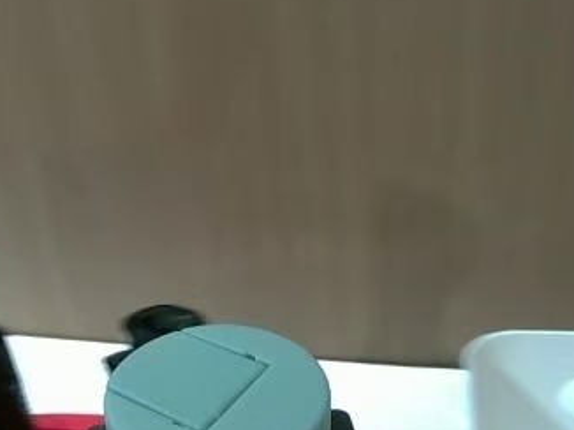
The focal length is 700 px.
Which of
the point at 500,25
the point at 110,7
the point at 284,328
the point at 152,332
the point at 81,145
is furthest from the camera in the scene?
the point at 284,328

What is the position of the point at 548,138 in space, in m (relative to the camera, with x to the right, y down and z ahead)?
(0.164, -0.048, 0.461)

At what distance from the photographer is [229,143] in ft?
1.654

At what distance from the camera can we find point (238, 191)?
0.521m

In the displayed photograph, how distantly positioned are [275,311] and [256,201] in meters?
0.100

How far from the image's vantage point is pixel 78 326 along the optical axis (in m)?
0.619

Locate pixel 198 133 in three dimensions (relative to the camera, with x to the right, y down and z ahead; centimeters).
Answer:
(-6.6, -6.0, 50.5)

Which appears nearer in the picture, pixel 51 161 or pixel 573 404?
pixel 573 404

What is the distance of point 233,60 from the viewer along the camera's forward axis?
0.476 metres

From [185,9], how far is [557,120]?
24.9 cm

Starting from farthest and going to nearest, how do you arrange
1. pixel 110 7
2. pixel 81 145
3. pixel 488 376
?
pixel 81 145, pixel 110 7, pixel 488 376

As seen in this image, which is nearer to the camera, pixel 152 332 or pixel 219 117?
pixel 152 332

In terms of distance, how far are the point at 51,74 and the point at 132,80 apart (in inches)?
2.57

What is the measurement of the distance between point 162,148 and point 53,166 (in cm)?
9.8

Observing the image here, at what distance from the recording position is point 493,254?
0.507 metres

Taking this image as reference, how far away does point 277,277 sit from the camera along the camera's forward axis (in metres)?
0.552

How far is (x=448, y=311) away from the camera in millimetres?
537

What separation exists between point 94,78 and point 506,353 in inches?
13.11

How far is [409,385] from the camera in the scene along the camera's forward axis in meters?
0.553

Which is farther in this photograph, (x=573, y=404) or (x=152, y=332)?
(x=573, y=404)

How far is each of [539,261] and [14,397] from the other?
0.358m

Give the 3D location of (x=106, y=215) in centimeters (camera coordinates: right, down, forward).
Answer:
(-14.7, 0.1, 55.5)

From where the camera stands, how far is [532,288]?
1.685ft
